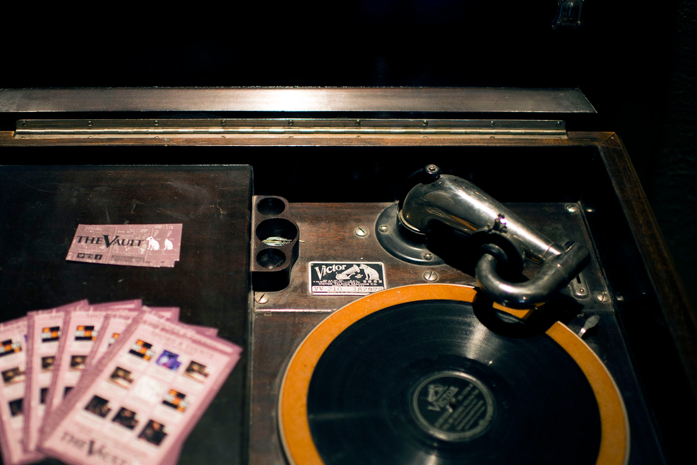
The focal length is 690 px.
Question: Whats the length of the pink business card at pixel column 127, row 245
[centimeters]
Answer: 10.6cm.

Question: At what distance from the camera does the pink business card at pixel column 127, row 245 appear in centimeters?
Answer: 66.8cm.

